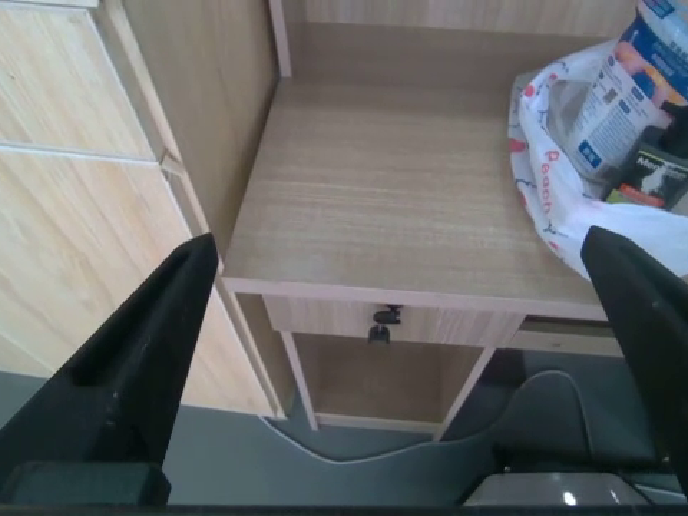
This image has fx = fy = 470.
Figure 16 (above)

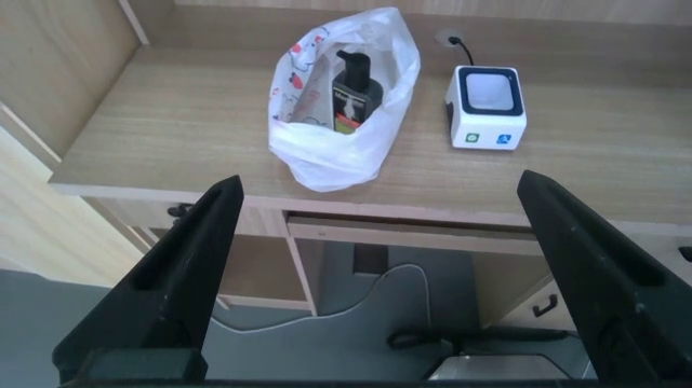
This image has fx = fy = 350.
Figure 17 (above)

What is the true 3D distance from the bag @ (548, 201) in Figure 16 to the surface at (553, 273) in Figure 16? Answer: ~7.5 centimetres
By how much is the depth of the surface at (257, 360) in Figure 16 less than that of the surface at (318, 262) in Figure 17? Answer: 23.5 centimetres
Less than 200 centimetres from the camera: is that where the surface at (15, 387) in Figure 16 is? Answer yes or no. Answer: Yes
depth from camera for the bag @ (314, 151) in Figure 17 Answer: ~43.8 centimetres
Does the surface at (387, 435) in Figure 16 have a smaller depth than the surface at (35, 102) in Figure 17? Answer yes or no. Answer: No
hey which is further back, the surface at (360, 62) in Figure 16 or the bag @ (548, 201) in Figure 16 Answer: The surface at (360, 62) in Figure 16
